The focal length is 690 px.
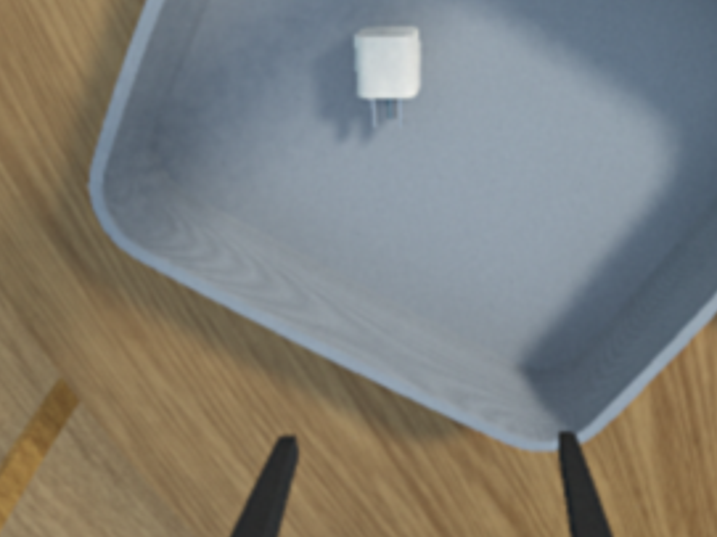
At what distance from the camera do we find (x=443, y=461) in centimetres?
47.2

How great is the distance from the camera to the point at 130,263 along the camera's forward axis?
42.9 centimetres

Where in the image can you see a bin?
[527,123]

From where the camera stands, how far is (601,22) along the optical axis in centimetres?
30.0

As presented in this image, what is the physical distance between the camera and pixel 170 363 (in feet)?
1.536

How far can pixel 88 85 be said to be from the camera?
1.214ft

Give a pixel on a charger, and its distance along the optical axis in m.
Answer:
[387,67], 0.307 m

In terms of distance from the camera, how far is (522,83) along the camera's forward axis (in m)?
0.324

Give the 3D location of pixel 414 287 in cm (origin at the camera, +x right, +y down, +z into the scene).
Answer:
(3.2, 1.1, 39.7)

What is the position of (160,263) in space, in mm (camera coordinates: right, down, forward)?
(-101, -3, 340)

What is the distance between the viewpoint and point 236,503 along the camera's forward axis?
1.769ft

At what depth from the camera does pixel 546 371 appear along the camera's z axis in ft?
1.337
